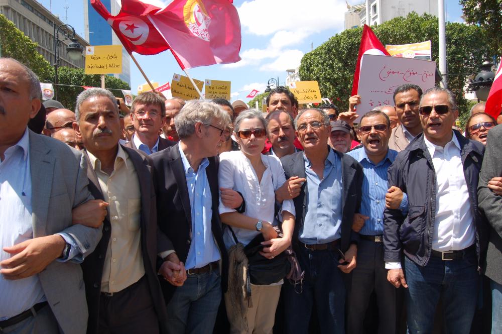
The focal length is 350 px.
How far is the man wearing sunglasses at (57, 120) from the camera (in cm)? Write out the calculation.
Edges: (43, 130), (75, 118)
True size ≈ 36.3 cm
Size in the image = sqrt((75 - 43)^2 + (130 - 118)^2) = 34 px
Depth = focal length * true size / size in the image = 350 * 36.3 / 34 = 373.7 cm
